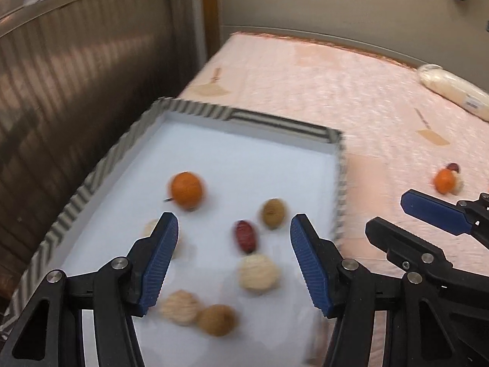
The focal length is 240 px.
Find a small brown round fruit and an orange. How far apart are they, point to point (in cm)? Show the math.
Small brown round fruit: pixel (218, 320), depth ≈ 12.9 cm
Orange: pixel (186, 186), depth ≈ 19.7 cm
Offset in the image plane ≈ 8.9 cm
Depth offset = 19.7 - 12.9 = 6.8 cm
Distance = sqrt(offset in the image plane^2 + depth offset^2) = sqrt(8.9^2 + 6.8^2) = 11.2 cm
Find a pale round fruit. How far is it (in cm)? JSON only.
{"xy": [182, 306], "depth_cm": 14.0}
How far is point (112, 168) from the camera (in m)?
0.226
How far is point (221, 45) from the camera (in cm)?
76.1
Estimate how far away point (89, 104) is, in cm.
33.1
